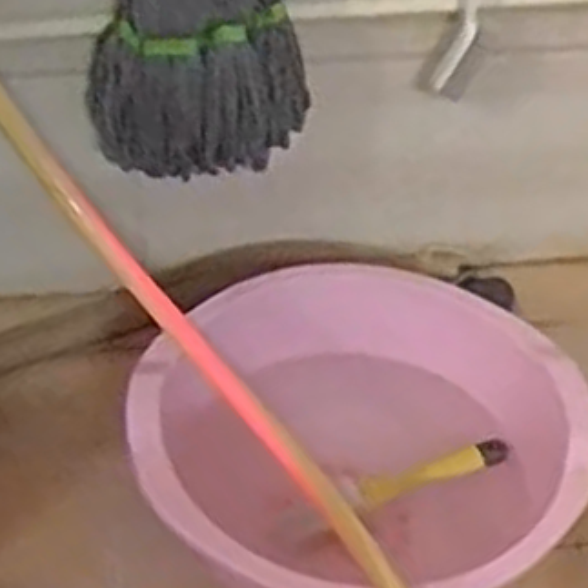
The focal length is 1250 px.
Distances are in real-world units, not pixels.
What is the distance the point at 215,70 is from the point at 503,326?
35.6cm

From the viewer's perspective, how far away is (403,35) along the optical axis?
47.37 inches

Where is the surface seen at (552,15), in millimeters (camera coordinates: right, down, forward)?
(247, -264, 1224)

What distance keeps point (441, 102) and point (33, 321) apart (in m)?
0.488

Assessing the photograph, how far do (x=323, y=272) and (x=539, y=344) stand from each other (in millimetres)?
211

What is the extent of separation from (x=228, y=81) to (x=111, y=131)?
122 mm

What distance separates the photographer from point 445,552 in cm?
114.7

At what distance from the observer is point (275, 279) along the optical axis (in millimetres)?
1169

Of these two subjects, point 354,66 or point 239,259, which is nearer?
point 354,66

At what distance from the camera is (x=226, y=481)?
1.136 m

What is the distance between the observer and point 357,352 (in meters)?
1.188

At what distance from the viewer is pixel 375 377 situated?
46.64 inches

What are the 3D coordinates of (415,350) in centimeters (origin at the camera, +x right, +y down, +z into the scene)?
(11.5, 5.4, 117.7)

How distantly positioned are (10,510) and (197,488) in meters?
0.191

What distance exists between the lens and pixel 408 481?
3.843 feet

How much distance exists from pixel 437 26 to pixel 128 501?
1.790ft

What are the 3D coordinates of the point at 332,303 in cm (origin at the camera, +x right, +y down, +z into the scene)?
(3.6, 0.9, 117.6)

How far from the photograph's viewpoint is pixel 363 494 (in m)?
1.164

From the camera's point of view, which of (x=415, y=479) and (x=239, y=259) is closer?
(x=415, y=479)

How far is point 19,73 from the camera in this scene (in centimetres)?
118.9
